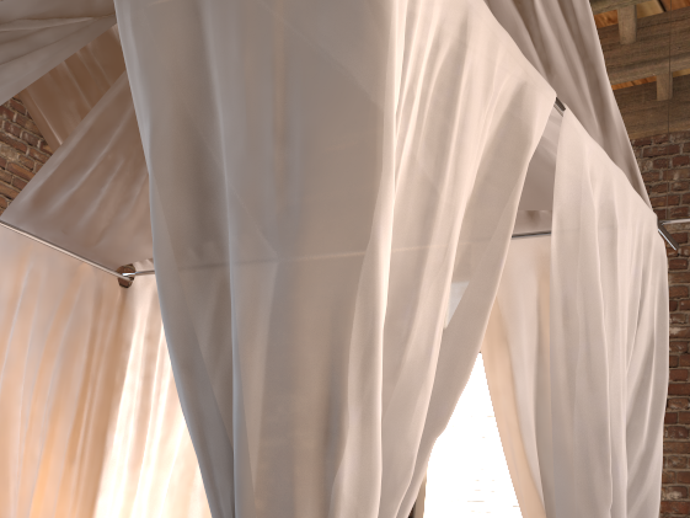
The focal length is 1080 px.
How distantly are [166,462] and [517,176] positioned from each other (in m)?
2.31

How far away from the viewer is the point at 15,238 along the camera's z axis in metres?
4.04

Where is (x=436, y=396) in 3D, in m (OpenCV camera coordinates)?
(0.17, 0.26, 2.03)

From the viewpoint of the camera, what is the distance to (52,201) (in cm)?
399

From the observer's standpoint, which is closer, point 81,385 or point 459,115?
point 459,115

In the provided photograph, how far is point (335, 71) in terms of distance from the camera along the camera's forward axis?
6.14 feet

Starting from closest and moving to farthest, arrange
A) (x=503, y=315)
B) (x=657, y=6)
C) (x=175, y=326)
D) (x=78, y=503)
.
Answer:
(x=175, y=326) < (x=503, y=315) < (x=78, y=503) < (x=657, y=6)

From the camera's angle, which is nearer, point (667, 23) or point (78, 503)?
point (78, 503)

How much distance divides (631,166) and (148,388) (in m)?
2.13

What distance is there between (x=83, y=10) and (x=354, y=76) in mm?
1721

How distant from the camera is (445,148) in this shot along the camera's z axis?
2.08 m

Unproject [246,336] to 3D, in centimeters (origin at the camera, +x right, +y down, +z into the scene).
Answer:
(-16, 13, 178)

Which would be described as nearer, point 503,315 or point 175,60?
point 175,60

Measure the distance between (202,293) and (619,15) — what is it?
3.27 metres

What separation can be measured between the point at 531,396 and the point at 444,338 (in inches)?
50.4

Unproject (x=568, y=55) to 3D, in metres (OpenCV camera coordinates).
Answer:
(0.63, -0.57, 3.09)

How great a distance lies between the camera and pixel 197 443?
182cm

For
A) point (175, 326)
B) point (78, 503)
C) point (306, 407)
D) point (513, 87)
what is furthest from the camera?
point (78, 503)

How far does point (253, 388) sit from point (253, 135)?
0.46 m

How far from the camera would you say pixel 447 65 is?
215cm

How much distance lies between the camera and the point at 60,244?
4206 millimetres

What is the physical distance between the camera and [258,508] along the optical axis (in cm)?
170

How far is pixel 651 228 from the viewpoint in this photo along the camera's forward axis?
3.23m
